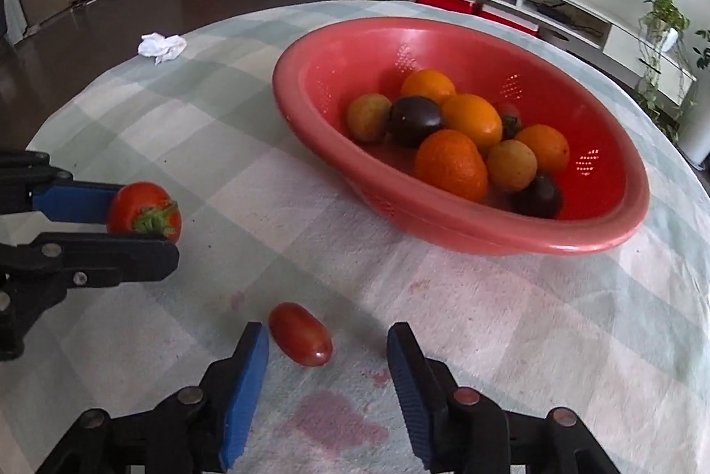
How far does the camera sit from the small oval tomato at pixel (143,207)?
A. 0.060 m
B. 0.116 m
B
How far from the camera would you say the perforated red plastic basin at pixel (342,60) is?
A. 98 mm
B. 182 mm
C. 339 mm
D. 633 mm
B
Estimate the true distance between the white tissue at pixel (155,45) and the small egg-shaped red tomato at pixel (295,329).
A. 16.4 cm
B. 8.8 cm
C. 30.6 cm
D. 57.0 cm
C
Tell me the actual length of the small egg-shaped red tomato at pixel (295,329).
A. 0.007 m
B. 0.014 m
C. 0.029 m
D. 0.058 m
C
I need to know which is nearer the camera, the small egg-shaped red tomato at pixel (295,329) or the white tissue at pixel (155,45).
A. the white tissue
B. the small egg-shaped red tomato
B
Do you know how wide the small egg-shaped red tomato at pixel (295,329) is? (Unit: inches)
0.7 in
